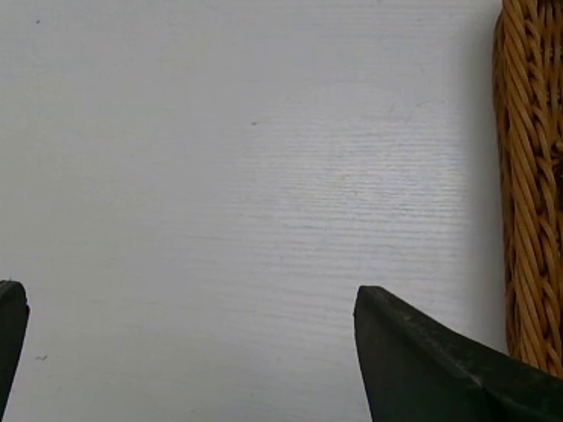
Prompt: At what distance from the camera does the spot at column 318, row 93 appear?
Response: 36.9 cm

Prompt: Let me know the depth of the spot at column 56, row 176.
Response: 37.7 cm

Prompt: What depth does the camera see the spot at column 276, row 15 at?
Response: 38.5 cm

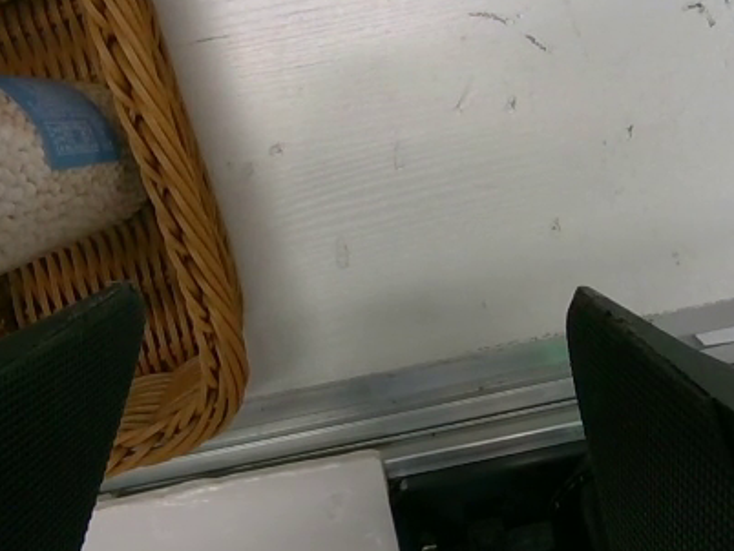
Prompt: At what distance from the camera does the spot at column 661, row 391 appear?
Response: 10.0 cm

Prompt: Let me know the depth of the spot at column 274, row 24.
Response: 28.1 cm

Prompt: What depth does the camera see the spot at column 685, row 6 at?
Response: 27.9 cm

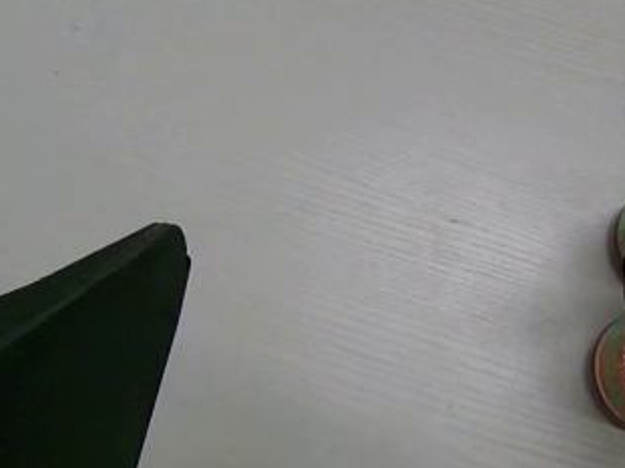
Prompt: At what distance from the camera does the spot at column 551, row 19 appear?
Response: 40.2 cm

Prompt: Let me know the depth of the spot at column 447, row 302.
Response: 36.7 cm

Prompt: What depth does the camera see the spot at column 358, row 203 at?
Response: 38.0 cm

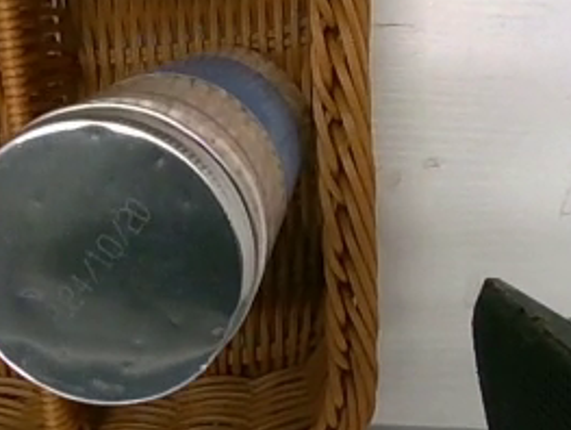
Prompt: At what distance from the camera does the spot at column 174, row 331 appear?
Response: 15.9 cm

Prompt: Let me know the depth of the spot at column 176, row 283.
Response: 15.7 cm

Prompt: What depth does the camera see the spot at column 300, row 409 at?
Response: 29.2 cm

